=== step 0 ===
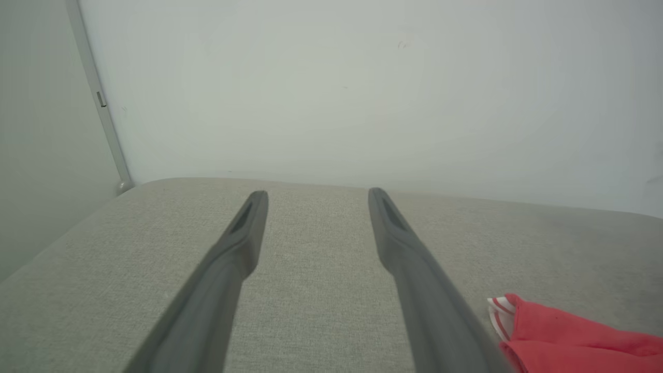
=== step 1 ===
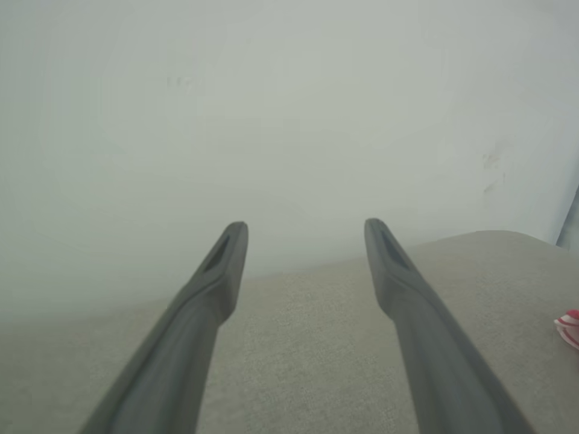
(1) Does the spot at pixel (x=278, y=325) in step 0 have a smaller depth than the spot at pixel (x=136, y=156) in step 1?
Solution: Yes
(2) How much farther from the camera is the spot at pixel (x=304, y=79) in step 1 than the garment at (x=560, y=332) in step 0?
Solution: 10.6 inches
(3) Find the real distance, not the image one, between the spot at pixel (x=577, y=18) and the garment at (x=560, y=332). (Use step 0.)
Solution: Approx. 23.6 inches
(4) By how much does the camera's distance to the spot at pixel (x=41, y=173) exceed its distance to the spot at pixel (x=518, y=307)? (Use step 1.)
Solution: Approx. 3.4 inches
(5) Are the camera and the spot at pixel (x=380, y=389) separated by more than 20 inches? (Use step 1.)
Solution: No
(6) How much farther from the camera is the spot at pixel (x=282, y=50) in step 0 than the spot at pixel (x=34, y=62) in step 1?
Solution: 6.2 inches
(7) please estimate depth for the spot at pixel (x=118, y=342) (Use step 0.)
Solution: Approx. 8.0 inches
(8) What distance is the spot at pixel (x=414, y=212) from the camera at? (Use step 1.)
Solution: Approx. 26.6 inches
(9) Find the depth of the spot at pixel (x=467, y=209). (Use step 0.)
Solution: Approx. 16.9 inches
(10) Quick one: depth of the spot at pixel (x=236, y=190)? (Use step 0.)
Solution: Approx. 17.5 inches
